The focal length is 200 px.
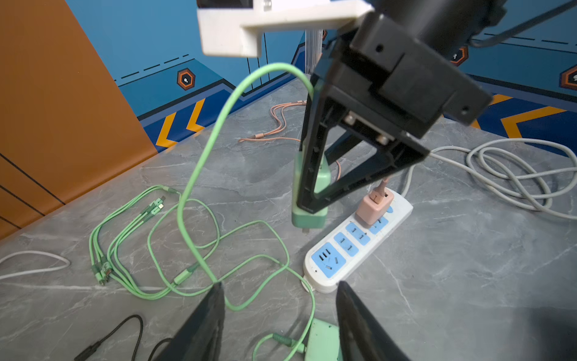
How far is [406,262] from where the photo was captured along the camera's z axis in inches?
11.76

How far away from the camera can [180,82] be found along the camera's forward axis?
1.554 feet

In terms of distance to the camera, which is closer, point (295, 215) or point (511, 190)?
point (295, 215)

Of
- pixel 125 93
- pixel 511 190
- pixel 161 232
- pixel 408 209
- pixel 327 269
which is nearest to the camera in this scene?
pixel 327 269

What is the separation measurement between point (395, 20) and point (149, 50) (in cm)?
48.7

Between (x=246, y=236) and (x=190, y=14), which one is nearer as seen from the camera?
(x=246, y=236)

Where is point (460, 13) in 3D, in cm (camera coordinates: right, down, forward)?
(7.7, -7.0, 9.3)

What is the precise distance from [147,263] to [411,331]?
36.9 cm

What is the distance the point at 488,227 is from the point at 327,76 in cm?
38.7

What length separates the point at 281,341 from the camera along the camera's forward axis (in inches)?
9.23

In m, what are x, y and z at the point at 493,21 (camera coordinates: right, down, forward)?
(0.099, -0.072, 0.102)

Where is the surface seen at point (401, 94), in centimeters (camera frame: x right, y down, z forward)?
(4.8, -3.5, 8.9)

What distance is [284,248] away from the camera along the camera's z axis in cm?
31.7

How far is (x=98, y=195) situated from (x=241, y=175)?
28.7cm

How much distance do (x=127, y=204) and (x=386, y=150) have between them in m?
0.450

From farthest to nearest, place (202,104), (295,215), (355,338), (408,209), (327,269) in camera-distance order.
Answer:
(202,104)
(408,209)
(327,269)
(295,215)
(355,338)

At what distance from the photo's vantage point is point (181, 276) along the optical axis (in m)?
0.283

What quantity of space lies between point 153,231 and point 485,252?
513mm

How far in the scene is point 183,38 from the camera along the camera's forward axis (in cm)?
43.9

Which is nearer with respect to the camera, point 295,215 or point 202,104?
point 295,215

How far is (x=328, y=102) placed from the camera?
100 millimetres

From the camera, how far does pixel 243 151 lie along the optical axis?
18.51 inches

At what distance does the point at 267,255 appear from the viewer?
1.025ft
